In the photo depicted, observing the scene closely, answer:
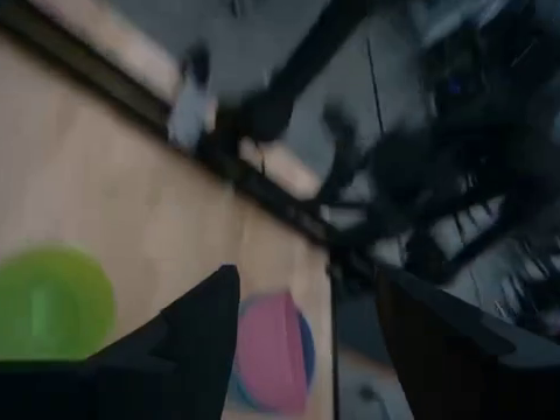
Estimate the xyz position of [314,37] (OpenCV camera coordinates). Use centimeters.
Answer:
(4.7, -23.6, 51.8)

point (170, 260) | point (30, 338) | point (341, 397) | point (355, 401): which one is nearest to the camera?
point (30, 338)

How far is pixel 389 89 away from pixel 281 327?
4284 mm

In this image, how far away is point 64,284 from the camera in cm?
40.6

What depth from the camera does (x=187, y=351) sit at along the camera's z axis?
61mm

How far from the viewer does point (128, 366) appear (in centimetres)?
4.4

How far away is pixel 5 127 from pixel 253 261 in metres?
0.393

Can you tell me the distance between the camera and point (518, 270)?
4008mm

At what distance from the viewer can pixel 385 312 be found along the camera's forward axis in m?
0.097

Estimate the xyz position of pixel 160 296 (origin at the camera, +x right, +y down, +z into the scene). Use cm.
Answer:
(-15.6, 11.3, 48.8)

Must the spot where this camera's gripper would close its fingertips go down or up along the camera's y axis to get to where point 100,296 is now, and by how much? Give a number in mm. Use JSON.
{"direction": "down", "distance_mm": 75}

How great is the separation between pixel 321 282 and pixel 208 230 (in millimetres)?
284

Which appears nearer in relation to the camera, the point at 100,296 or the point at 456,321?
the point at 456,321

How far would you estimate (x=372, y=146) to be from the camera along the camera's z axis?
0.364 metres

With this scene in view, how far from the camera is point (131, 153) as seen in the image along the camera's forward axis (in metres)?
0.547

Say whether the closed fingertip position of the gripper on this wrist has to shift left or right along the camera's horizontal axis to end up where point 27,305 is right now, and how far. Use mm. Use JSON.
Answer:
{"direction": "left", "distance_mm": 263}

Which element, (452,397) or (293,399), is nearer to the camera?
(452,397)

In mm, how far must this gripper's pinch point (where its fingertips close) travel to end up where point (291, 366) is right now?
352

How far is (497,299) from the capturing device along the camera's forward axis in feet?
12.820

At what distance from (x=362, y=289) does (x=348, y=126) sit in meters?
0.617

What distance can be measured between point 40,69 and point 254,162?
1.218 ft

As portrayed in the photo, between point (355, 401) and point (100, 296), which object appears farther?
point (355, 401)

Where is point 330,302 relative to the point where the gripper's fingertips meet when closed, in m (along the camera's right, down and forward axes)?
(0.093, 0.168, 0.654)

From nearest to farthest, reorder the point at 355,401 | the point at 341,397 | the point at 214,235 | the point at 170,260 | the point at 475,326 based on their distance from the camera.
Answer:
the point at 475,326 → the point at 170,260 → the point at 214,235 → the point at 341,397 → the point at 355,401

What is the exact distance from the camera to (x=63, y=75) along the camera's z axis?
51.5 centimetres

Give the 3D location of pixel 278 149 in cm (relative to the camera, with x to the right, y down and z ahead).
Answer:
(-0.4, -13.2, 83.5)

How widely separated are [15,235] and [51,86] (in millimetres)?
217
